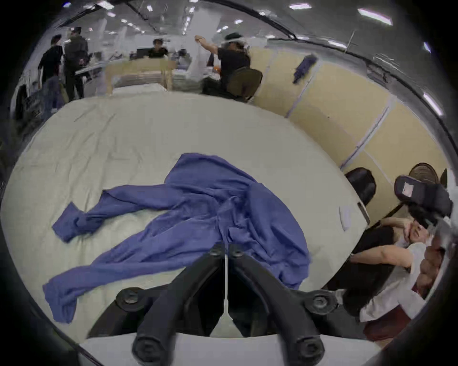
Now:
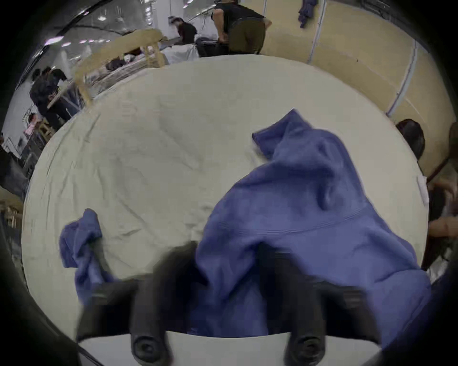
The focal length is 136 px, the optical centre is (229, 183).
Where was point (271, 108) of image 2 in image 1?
[210, 135]
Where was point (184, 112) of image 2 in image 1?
[171, 126]
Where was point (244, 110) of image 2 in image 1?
[196, 133]
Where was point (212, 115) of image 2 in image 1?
[181, 131]
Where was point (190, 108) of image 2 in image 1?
[175, 125]
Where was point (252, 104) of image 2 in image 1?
[202, 132]
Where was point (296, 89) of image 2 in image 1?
[238, 130]
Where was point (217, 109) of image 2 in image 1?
[185, 130]
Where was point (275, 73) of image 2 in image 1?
[236, 118]
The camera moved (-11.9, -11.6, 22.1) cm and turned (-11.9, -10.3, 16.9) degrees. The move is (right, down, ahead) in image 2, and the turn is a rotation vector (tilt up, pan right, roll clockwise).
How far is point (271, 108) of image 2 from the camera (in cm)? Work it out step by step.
In image 1: (210, 135)
Lens distortion: too large to triangulate
Estimated depth ≈ 19.7 cm
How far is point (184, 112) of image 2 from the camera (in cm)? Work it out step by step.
In image 1: (171, 126)
Lens distortion: too large to triangulate
Estimated depth ≈ 19.0 cm
